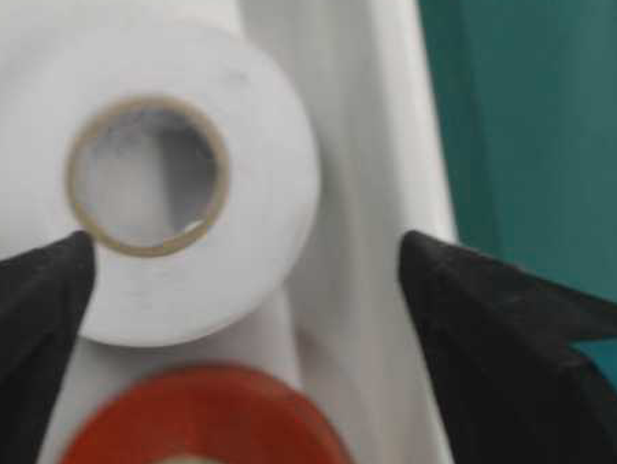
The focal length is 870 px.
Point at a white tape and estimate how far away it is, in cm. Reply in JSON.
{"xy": [156, 136], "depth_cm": 20.3}
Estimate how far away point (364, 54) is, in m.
0.19
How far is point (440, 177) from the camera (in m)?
0.18
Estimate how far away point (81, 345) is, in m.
0.22
